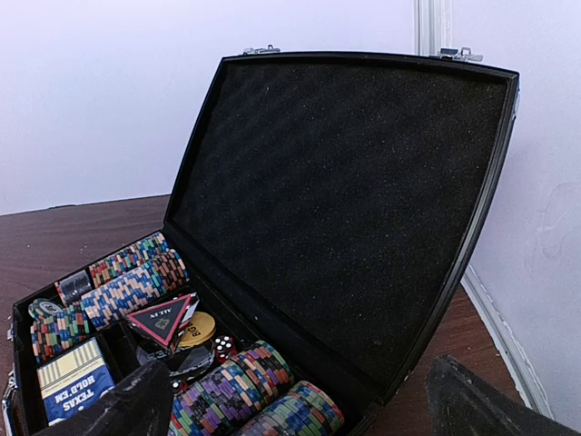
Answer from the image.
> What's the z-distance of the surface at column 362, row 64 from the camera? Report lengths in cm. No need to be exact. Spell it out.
twenty centimetres
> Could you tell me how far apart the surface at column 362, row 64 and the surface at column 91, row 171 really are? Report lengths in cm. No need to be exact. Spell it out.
fifty centimetres
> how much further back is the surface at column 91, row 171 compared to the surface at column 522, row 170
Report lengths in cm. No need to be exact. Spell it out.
twenty-three centimetres
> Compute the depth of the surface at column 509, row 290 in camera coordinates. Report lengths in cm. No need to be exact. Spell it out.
twenty-five centimetres
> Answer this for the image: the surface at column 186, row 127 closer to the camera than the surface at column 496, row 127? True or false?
false
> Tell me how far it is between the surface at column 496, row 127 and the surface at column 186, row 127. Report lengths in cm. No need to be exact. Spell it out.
forty-two centimetres
